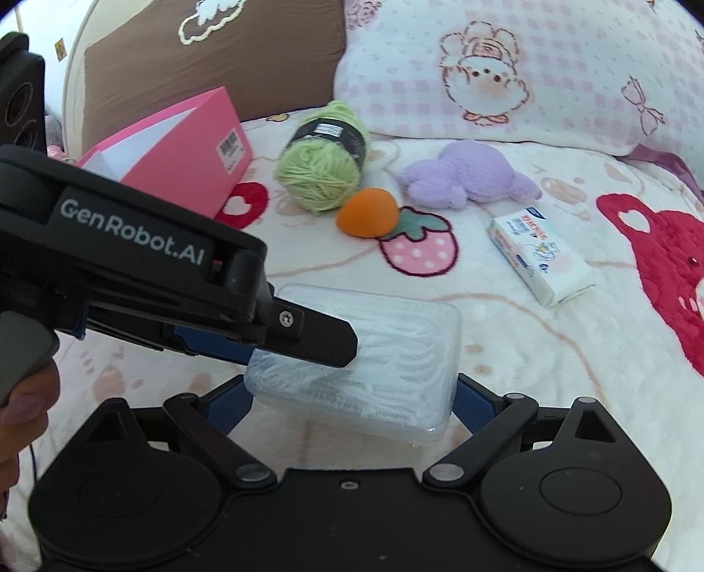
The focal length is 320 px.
Operator: What's the depth to the spot at pixel (101,144) (mm)? Return JSON.
Robot: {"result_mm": 373}
Operator: What's the depth to the spot at pixel (266,27) (mm)? Return JSON.
Robot: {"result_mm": 334}
Operator: What's the depth to the spot at pixel (106,140) (mm)? Return JSON.
Robot: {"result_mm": 367}
Operator: What's the depth to the spot at pixel (579,363) (mm)? Return JSON.
Robot: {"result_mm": 160}
